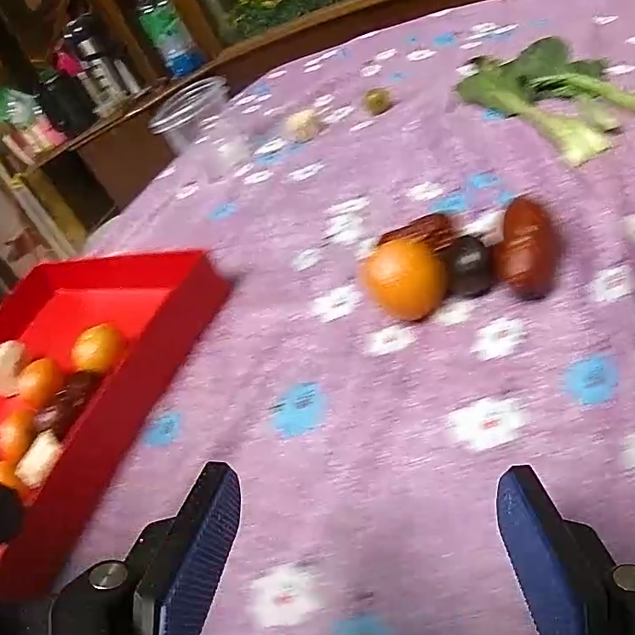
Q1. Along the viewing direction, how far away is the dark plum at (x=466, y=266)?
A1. 22.1 cm

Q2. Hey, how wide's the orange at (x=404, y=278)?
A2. 3.8 cm

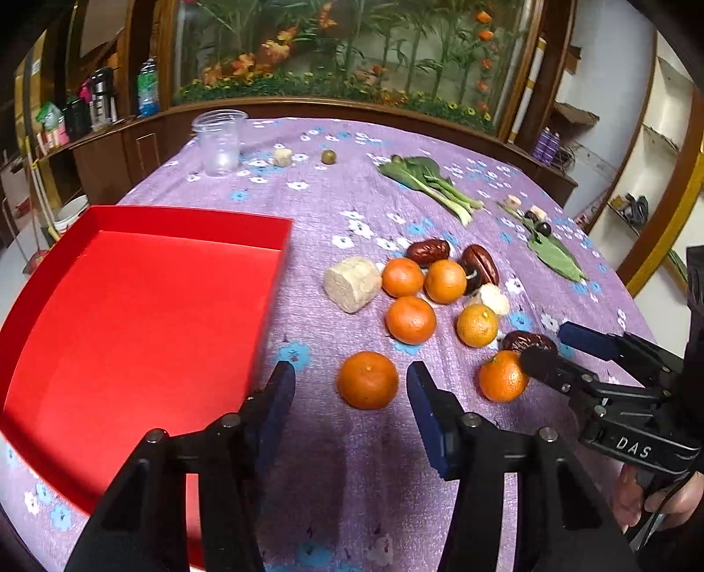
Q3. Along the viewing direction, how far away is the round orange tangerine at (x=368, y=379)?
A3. 13.8 cm

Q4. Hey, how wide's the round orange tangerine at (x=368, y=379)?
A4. 3.5 cm

